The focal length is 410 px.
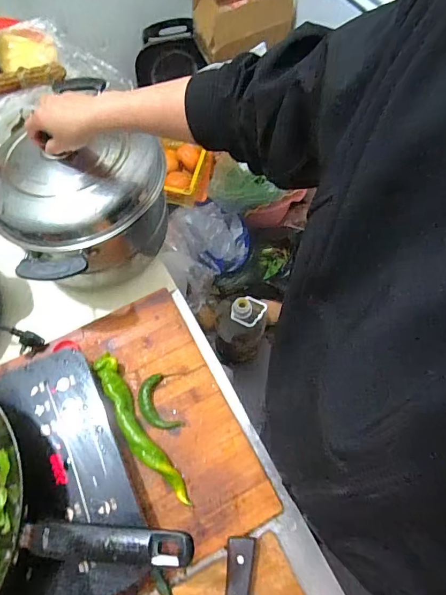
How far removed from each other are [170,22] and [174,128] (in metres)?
1.200

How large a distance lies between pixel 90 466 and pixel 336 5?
1282 millimetres

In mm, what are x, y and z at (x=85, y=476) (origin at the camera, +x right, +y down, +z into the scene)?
(-173, 221, 509)

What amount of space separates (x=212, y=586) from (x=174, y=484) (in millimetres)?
118

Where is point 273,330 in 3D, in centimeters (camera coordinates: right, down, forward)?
(17.3, 10.8, 143.9)

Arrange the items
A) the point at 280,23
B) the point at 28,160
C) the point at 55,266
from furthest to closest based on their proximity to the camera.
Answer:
1. the point at 280,23
2. the point at 28,160
3. the point at 55,266

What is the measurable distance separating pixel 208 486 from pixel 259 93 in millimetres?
478

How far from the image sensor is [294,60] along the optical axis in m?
0.310

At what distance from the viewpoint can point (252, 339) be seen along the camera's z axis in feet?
4.841

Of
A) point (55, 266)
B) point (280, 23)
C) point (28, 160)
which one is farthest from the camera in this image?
point (280, 23)

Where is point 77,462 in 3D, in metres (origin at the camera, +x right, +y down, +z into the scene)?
(-0.186, 0.207, 0.516)

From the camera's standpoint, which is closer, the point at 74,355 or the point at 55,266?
the point at 55,266

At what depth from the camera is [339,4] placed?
3.635ft

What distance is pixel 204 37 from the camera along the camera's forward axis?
1210 millimetres

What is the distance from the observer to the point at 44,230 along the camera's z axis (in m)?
0.527

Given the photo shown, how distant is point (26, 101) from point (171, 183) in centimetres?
55.4

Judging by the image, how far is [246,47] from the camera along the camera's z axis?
4.081 feet

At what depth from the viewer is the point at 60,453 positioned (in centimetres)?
52.2

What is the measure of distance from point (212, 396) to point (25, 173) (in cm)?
41.9

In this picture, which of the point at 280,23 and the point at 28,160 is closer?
the point at 28,160

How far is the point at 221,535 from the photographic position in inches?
21.10

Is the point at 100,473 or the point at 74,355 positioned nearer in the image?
the point at 100,473

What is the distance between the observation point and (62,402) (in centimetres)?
54.8
